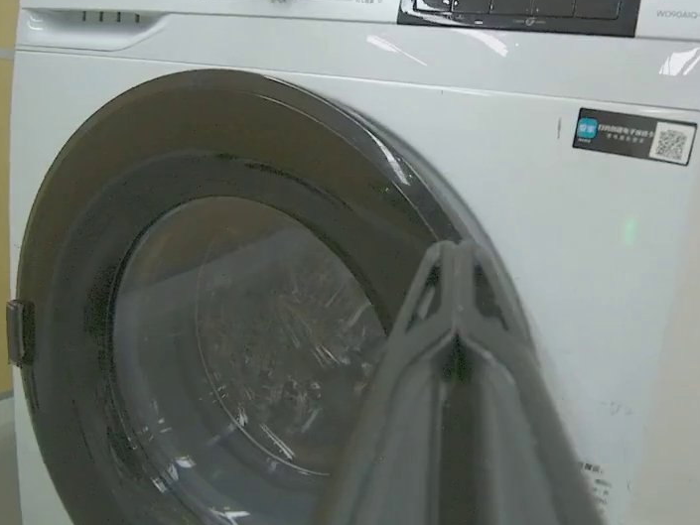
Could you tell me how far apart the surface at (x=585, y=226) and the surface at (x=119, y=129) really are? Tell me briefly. That's roughly 36.1cm.
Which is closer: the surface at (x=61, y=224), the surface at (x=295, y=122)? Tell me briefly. The surface at (x=295, y=122) is closer.
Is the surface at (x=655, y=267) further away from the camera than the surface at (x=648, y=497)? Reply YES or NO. NO
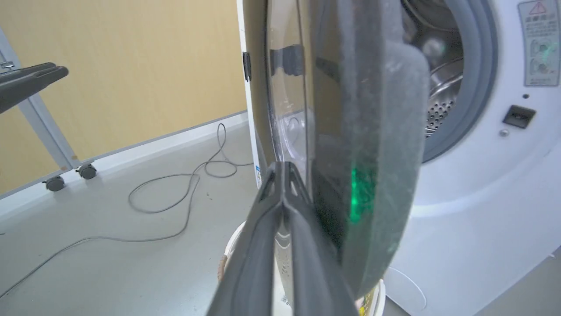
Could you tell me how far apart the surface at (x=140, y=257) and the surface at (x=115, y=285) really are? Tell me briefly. That's roughly 8.7cm.
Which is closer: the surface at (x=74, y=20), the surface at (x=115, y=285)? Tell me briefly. The surface at (x=115, y=285) is closer.
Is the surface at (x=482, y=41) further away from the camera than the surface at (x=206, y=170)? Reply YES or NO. NO
